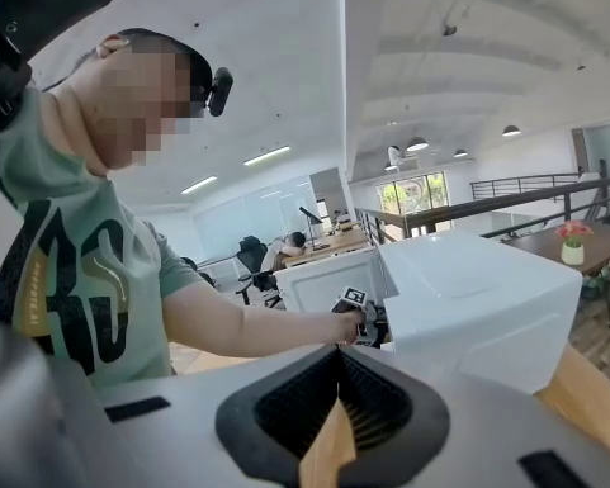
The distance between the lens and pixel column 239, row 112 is 365.0 cm.
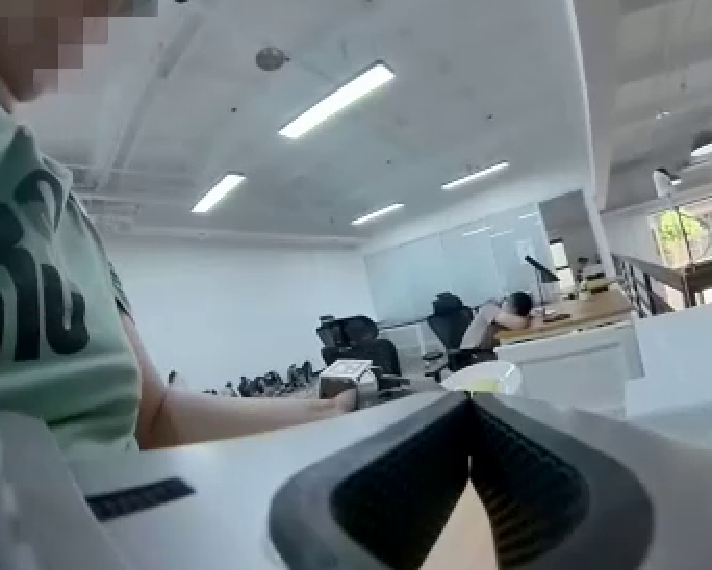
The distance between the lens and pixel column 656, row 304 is 157.9 cm.
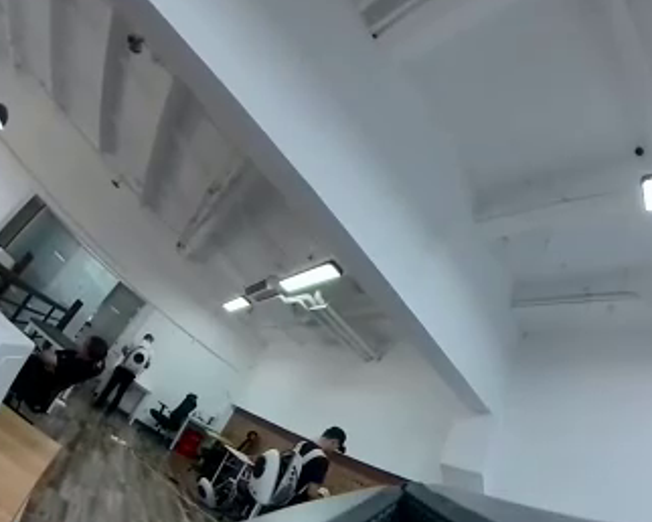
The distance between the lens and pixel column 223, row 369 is 624.9 cm.
